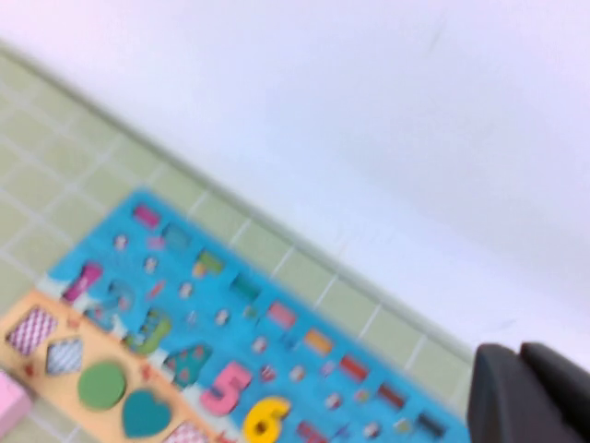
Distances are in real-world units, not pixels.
**What distance separates pixel column 426, row 201 from pixel column 377, row 419?**
19.5 cm.

**Work out how far pixel column 548, row 282 is from pixel column 165, row 320.**
32.4 cm.

**how far between pixel column 118, row 97 and pixel column 80, row 229**
15.8 cm.

**Please report the distance between the lens and pixel column 377, row 419.**
49.0 cm.

